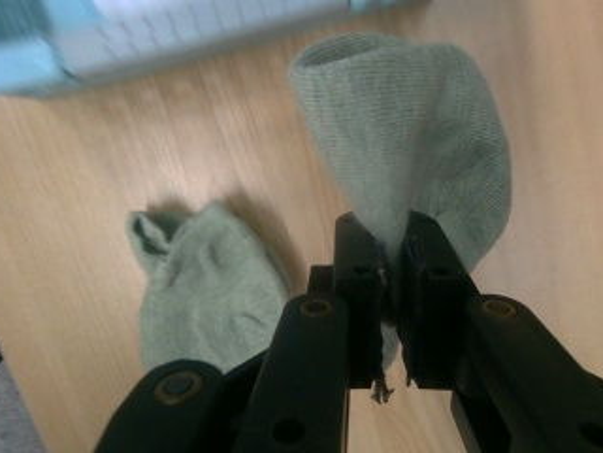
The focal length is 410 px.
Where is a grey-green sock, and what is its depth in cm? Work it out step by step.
Pixel: (217, 289)
Endpoints: (146, 296), (281, 279)
Apparent size = √((281 - 146)² + (296 - 279)²) = 136 px
True size ≈ 6.6 cm
Distance from the camera = focal length · true size / apparent size = 410 · 6.6 / 136 = 19.9 cm
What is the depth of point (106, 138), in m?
0.183
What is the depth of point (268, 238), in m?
0.197
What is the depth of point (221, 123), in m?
0.185
